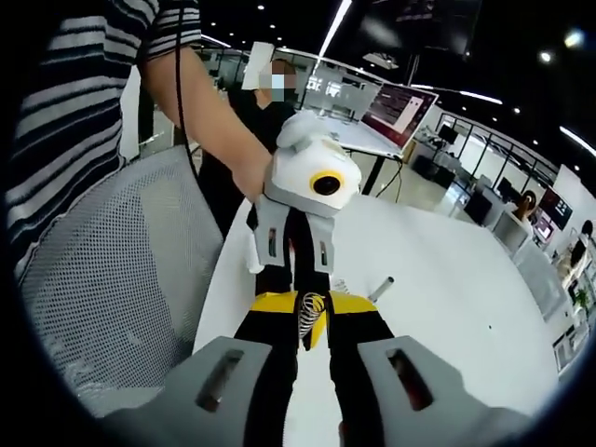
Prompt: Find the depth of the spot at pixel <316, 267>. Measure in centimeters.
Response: 17.1

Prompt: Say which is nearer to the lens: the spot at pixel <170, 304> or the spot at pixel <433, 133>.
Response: spot at pixel <170, 304>

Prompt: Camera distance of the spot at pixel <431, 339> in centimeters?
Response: 24.3

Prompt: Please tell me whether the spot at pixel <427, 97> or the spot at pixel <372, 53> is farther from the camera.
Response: spot at pixel <372, 53>

